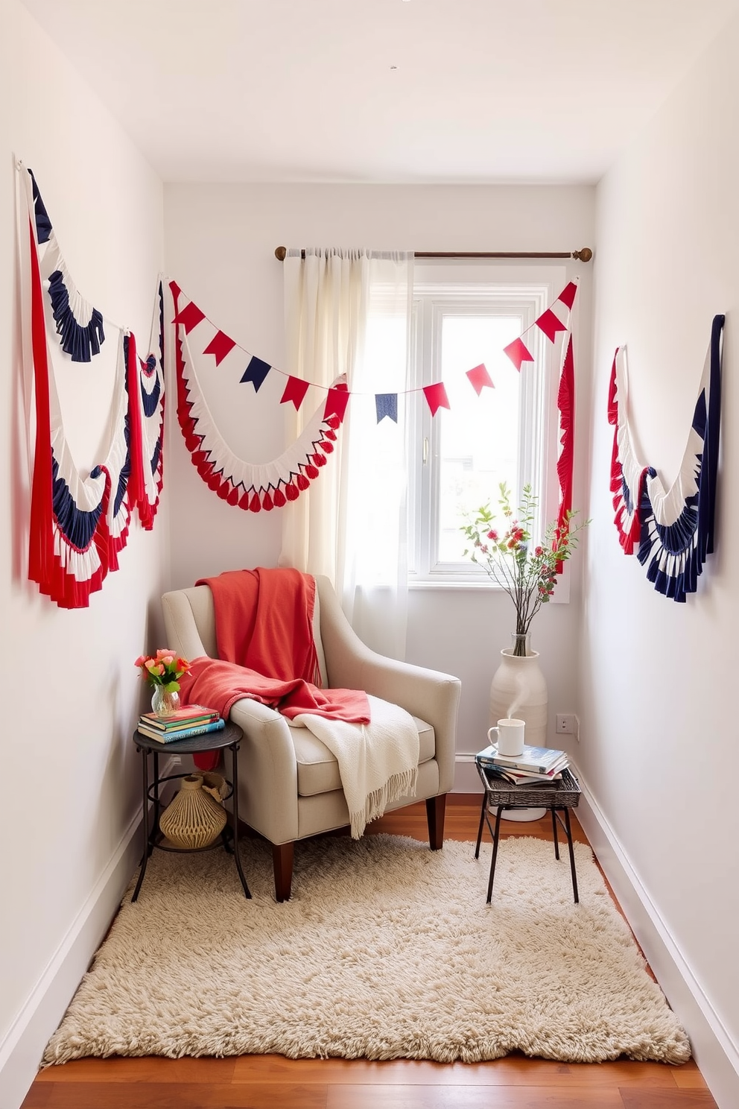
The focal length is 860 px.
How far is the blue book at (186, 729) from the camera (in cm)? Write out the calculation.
Edge pixels: (137, 727), (223, 728)
True size ≈ 27.1 cm
Size in pixels = √((223 − 137)² + (728 − 727)²) = 86 px
Distance from the camera = focal length × true size ÷ size in pixels = 860 × 27.1 ÷ 86 = 271.0 cm
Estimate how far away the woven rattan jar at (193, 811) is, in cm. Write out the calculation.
Edge pixels: (194, 773), (194, 849)
True size ≈ 24.8 cm
Size in pixels = 849 − 773 = 76 px
Distance from the camera = focal length × true size ÷ size in pixels = 860 × 24.8 ÷ 76 = 280.6 cm
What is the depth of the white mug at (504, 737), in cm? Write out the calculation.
Edge pixels: (506, 718), (506, 756)
True size ≈ 12.5 cm
Size in pixels = 756 − 718 = 38 px
Distance from the camera = focal length × true size ÷ size in pixels = 860 × 12.5 ÷ 38 = 282.9 cm
